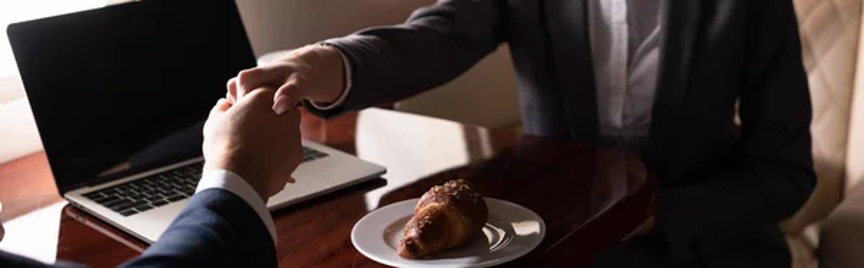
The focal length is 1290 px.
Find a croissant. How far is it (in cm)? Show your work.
Location: (444, 221)
Endpoints: (399, 254), (478, 193)
Size in the image = √((478 − 399)² + (254 − 193)²) = 100 px
True size ≈ 9.8 cm
Depth = focal length × true size ÷ size in the image = 1290 × 9.8 ÷ 100 = 126.4 cm
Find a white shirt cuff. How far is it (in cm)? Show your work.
Location: (241, 192)
Endpoints: (206, 172), (275, 225)
Size in the image = √((275 − 206)² + (225 − 172)²) = 87 px
True size ≈ 7.9 cm
Depth = focal length × true size ÷ size in the image = 1290 × 7.9 ÷ 87 = 117.1 cm
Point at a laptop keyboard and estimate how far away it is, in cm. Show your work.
Location: (160, 189)
Endpoints: (82, 195), (327, 154)
Size in the image = √((327 − 82)² + (195 − 154)²) = 248 px
True size ≈ 27.5 cm
Depth = focal length × true size ÷ size in the image = 1290 × 27.5 ÷ 248 = 143.0 cm
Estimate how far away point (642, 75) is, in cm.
180.2
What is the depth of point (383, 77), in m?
1.613
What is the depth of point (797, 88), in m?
1.695
